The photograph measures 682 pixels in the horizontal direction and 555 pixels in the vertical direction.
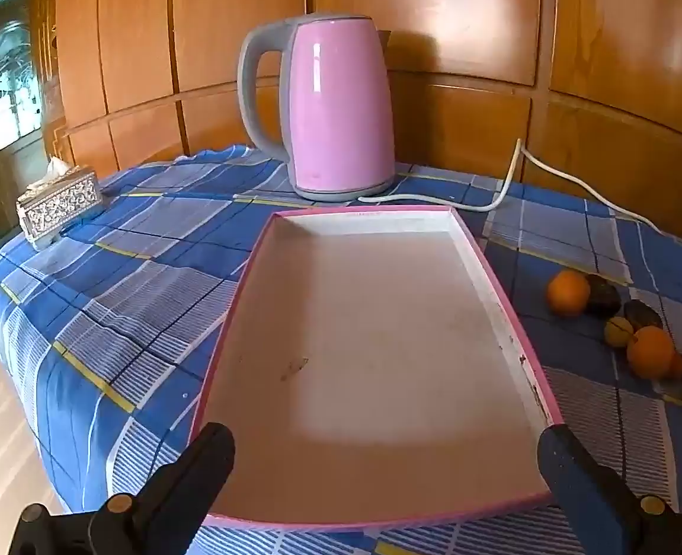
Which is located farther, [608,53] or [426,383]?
[608,53]

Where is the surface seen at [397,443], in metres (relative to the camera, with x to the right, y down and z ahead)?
(0.028, 0.087, 0.176)

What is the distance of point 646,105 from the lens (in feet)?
1.12

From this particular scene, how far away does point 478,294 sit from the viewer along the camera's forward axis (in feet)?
0.89

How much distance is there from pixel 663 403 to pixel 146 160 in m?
1.13

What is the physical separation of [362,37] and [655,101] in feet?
1.37

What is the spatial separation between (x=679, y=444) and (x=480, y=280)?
0.20 meters

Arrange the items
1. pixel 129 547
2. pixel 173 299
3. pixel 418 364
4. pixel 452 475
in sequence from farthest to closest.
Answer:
pixel 173 299
pixel 418 364
pixel 452 475
pixel 129 547

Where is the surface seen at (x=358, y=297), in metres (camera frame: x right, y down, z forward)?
(0.014, 0.015, 0.283)

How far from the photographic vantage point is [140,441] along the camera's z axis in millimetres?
187

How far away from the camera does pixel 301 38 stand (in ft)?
1.17

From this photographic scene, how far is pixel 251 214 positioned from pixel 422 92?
1.060ft

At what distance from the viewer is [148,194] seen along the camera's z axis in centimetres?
60.3

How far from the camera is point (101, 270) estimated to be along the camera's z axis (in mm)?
381

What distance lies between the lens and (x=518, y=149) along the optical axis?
17.55 inches

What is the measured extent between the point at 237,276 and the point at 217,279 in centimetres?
1.9

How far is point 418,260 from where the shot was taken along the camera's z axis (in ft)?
1.05

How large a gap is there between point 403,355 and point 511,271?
15.2cm

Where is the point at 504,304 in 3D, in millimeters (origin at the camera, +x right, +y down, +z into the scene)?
(108, 16, 224)

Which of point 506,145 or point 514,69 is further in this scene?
point 506,145

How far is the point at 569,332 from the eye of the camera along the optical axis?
0.792 feet

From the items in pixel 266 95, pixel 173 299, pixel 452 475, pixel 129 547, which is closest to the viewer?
pixel 129 547

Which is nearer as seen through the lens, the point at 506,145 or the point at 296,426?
the point at 296,426
